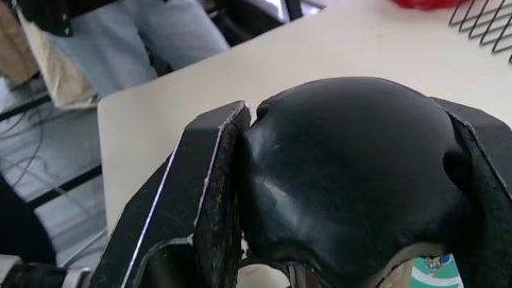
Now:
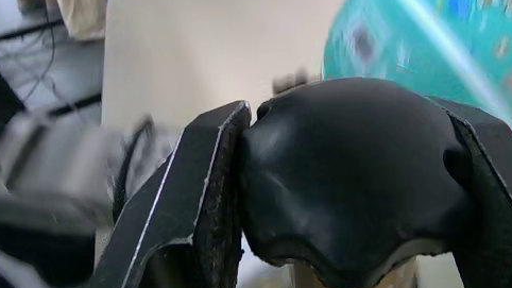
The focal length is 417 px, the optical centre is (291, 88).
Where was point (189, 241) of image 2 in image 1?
on the gripper
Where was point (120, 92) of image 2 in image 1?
hidden
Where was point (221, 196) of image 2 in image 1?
on the gripper
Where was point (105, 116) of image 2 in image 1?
hidden
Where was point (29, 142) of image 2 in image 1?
out of view
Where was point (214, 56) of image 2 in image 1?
hidden
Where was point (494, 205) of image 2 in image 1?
on the gripper
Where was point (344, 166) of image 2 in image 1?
on the gripper
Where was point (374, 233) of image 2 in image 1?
on the gripper
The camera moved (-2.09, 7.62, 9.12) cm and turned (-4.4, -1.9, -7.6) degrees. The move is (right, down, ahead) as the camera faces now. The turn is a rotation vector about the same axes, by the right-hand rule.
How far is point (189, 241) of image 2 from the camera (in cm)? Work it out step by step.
Same point in image 1: it moves with the camera, so can't triangulate
Estimated depth ≈ 5.8 cm
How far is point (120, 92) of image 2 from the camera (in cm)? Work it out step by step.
Same point in image 1: hidden, so can't triangulate
Estimated depth ≈ 44.8 cm
